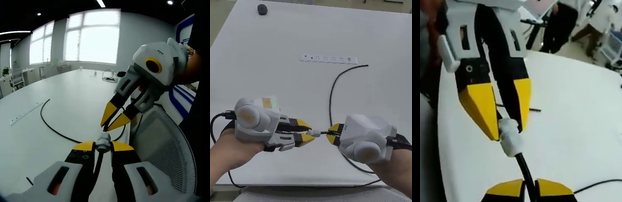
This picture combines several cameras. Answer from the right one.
How wide does the gland at pixel 509,137 measure? ~18 millimeters.
Where along the depth axis is the gland at pixel 509,137, counting from the camera? ~124 millimeters.
The gland at pixel 509,137 length? ~33 millimeters.
